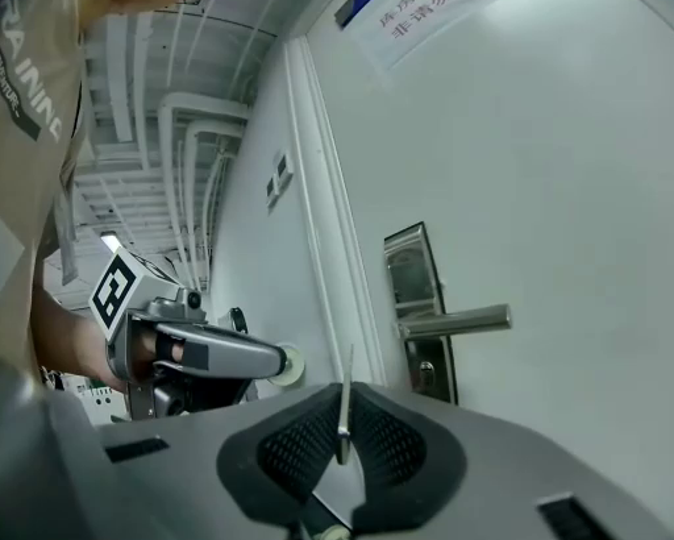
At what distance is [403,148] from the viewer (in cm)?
26.4

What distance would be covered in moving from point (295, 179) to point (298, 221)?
124 millimetres

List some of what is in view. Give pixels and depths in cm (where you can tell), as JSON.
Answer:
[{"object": "door lock", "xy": [424, 372], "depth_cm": 23.9}, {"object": "thin key", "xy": [345, 416]}]

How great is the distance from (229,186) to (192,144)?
439 millimetres

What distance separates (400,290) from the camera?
0.272 meters

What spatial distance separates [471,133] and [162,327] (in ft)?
1.217

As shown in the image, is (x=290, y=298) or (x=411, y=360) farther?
(x=290, y=298)

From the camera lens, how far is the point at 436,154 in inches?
8.86

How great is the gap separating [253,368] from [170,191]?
2060 millimetres

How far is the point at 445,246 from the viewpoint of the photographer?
22.7cm

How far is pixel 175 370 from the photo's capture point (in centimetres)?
14.1

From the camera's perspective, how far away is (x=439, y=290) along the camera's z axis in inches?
9.05

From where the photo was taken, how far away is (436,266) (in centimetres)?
23.7

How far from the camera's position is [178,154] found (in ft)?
3.847

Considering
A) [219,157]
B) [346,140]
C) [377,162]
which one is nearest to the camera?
[377,162]

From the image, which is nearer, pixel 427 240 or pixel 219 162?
pixel 427 240

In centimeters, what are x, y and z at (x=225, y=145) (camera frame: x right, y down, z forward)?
(-77.5, -87.6, 118.5)

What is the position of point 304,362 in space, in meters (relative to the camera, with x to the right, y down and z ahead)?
(-0.097, 0.272, 0.545)
